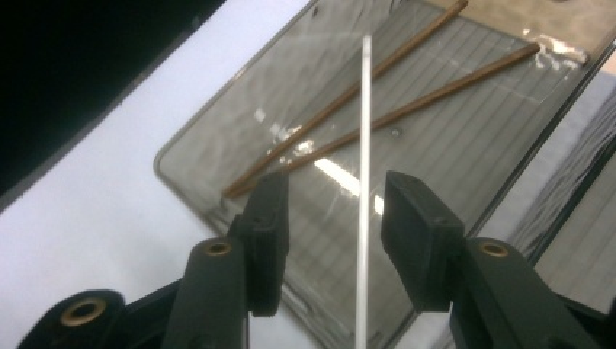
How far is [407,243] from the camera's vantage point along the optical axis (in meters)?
0.079

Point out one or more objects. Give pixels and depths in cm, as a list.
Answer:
- white chopstick (366, 146): 23.0 cm

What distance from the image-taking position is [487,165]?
211 millimetres

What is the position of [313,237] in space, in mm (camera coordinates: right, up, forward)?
(4, -44, 220)

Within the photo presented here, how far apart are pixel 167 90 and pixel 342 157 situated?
188 mm

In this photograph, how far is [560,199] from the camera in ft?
0.464

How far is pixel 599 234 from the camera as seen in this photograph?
0.182m

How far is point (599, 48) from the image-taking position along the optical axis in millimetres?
215

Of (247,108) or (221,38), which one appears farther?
(221,38)

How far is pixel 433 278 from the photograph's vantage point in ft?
0.230

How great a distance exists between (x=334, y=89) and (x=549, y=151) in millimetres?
157

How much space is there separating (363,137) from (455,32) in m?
0.121

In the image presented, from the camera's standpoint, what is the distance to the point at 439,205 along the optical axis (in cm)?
7.6

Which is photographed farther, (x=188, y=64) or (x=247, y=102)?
(x=188, y=64)

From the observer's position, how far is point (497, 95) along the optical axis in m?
0.227

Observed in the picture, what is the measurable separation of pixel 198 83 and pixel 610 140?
29.6cm

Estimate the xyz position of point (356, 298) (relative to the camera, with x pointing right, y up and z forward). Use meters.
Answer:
(0.031, -0.078, 0.199)

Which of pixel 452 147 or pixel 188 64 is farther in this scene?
pixel 188 64
